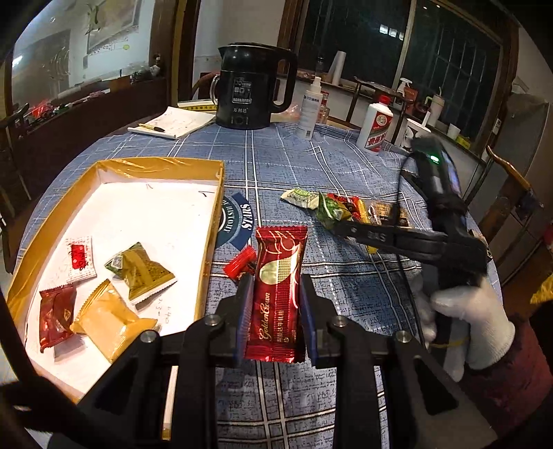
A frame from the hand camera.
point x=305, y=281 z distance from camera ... 0.111 m
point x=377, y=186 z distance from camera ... 0.385 m
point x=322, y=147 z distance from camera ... 0.468 m
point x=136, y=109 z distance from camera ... 1.076 m
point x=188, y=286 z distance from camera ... 0.183 m
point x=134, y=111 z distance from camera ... 1.065 m
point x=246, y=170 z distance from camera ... 0.351 m
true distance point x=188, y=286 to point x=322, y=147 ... 0.422 m
